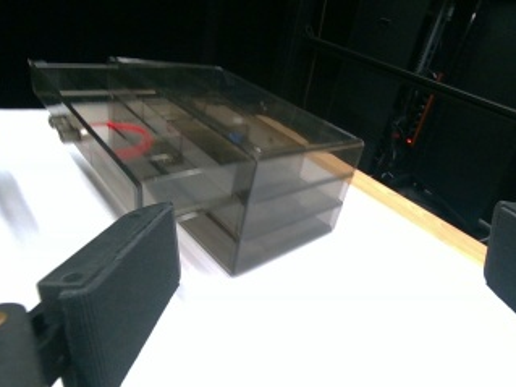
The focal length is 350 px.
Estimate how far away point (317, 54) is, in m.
1.42
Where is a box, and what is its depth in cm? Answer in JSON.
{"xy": [190, 140], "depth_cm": 27.6}
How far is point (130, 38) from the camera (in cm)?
108.6
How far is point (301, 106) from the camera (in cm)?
153.8
